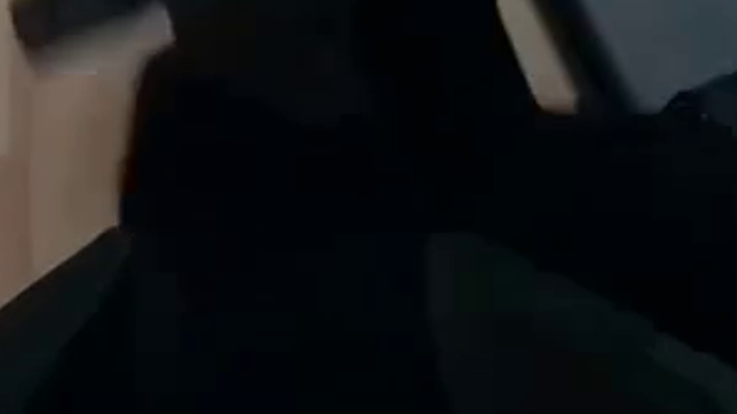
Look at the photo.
i need the depth for point (681, 63)
Answer in inches. Tell me briefly. I'd say 12.8 inches.
Compute the norm of the vector from point (658, 73) to point (28, 120). Answer in inches. Tell me briefly. About 9.3 inches, straight-line.
Camera-to-point (571, 92) range, in inches? Tell me briefly. Roughly 12.4 inches.
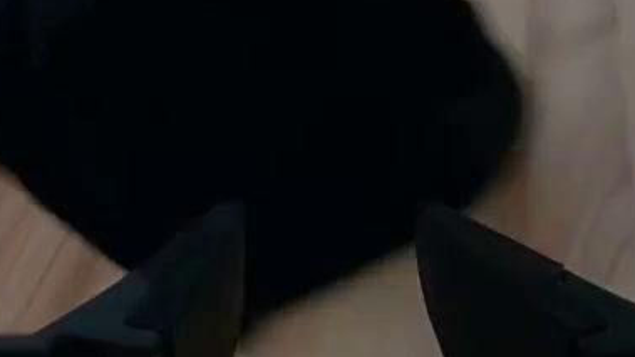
i need the depth for point (587, 93)
Answer in inches. Tell me briefly. I'd say 12.1 inches.
Compute the norm of the vector from point (587, 93) to point (25, 267). Answer in inches. Tell me briefly. About 14.9 inches, straight-line.
Camera-to-point (25, 267) range, in inches? Tell me briefly. Roughly 14.8 inches.
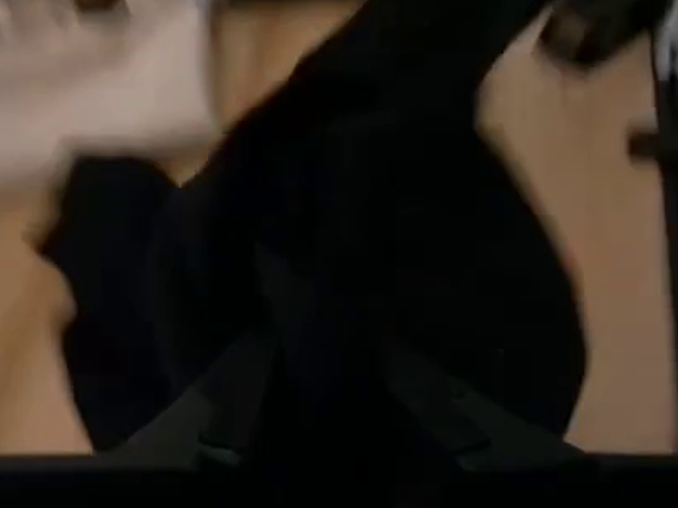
i need the depth for point (625, 121)
Answer in inches. Tell me briefly. I'd say 17.8 inches.
Compute the norm of the vector from point (521, 121) to point (198, 113). Answer in inches. Tell me briefly. About 10.9 inches, straight-line.
Camera-to-point (569, 240) range, in inches? Tell me briefly. Roughly 16.1 inches.
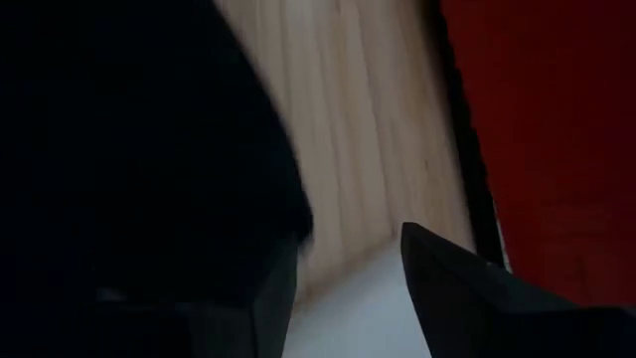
i need the depth for point (445, 267)
Answer in inches. Tell me briefly. I'd say 2.9 inches.
Compute the norm of the vector from point (477, 74) to point (522, 102). Answer in inches. Tell me briefly. About 2.1 inches, straight-line.
Camera-to-point (312, 93) range, in inches? Tell me briefly. Roughly 10.6 inches.
